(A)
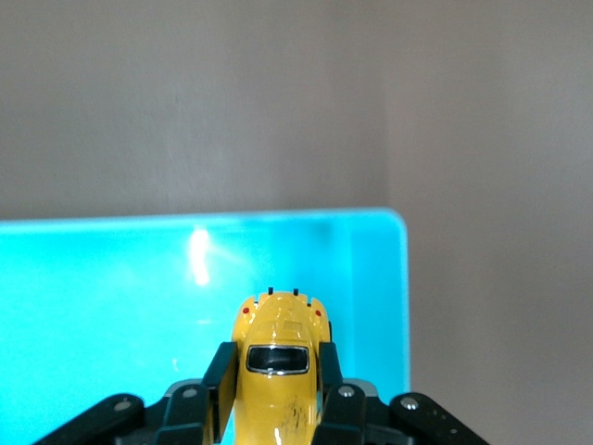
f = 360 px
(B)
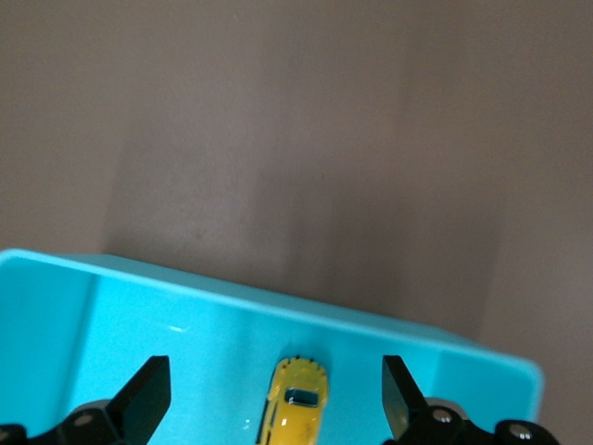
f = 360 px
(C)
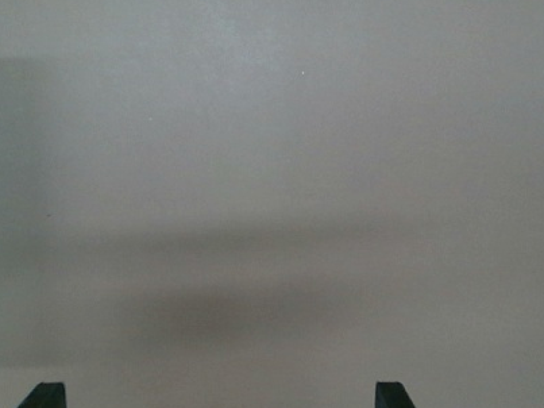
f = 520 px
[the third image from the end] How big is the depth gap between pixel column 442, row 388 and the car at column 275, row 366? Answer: 0.163 m.
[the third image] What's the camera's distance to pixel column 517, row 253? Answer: 0.601 m.
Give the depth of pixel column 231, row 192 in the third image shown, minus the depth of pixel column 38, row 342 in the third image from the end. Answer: 0.280 m.
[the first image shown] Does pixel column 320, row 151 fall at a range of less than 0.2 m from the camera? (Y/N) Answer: N.
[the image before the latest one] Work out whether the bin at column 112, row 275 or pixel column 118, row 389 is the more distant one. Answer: Pixel column 118, row 389.
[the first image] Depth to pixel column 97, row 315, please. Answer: 0.283 m.
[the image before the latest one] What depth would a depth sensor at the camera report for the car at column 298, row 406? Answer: 0.249 m.
